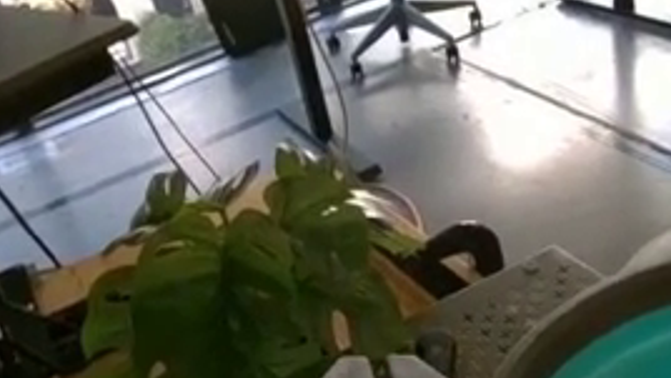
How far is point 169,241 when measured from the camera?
413mm

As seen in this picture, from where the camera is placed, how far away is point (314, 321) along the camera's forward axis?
1.300 ft

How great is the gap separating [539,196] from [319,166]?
1.948 metres

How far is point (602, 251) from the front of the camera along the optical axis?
2.039 meters

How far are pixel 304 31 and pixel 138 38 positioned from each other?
1.276 metres

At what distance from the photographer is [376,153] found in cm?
274.8

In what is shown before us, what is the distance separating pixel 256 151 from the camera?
9.626ft

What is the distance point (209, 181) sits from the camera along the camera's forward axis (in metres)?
2.820

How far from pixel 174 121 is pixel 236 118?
319mm

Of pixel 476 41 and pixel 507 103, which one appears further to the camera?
pixel 476 41

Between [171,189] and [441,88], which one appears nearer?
[171,189]

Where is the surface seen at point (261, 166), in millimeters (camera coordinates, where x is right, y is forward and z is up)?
(-44, 485, 13)

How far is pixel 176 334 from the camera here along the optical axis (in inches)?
15.53

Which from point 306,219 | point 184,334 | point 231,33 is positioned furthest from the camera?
point 231,33

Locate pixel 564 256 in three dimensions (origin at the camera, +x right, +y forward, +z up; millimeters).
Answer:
(129, 462, -39)

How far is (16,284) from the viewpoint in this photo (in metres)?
0.783

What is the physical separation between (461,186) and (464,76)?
797mm

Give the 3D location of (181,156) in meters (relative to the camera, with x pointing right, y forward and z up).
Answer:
(-0.579, 3.039, 0.119)

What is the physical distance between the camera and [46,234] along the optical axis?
2770 millimetres

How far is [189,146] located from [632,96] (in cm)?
158.9

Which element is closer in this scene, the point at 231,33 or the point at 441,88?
the point at 441,88

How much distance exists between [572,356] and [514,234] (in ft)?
6.369

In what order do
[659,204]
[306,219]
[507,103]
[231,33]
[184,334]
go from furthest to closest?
[231,33]
[507,103]
[659,204]
[306,219]
[184,334]
